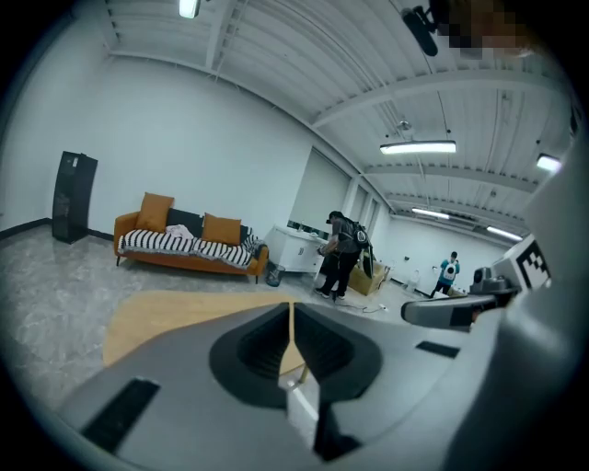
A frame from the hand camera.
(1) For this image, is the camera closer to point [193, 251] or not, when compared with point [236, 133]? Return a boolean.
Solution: true
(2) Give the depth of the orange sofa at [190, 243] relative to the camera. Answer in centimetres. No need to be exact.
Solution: 132 cm
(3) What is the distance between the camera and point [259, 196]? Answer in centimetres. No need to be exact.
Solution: 215 cm
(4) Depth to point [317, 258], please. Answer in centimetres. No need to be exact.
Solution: 251 cm
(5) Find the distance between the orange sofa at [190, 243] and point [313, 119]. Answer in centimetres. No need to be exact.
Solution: 273 cm
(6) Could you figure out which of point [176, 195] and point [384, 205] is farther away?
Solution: point [384, 205]
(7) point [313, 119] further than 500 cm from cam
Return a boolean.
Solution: false
